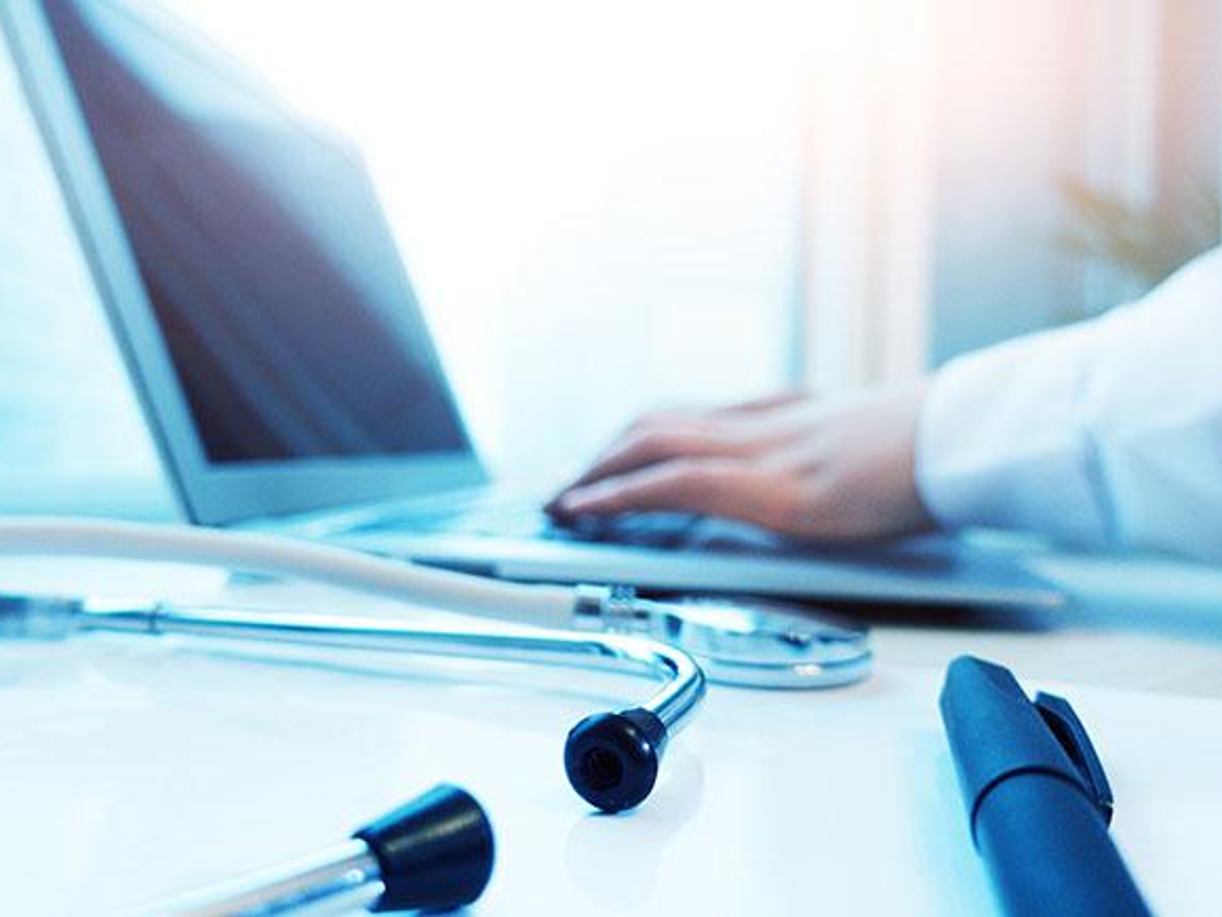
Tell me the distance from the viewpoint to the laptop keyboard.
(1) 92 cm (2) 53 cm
2

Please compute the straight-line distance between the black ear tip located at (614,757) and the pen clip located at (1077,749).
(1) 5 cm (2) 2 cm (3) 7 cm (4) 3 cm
3

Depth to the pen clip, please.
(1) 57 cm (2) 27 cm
2

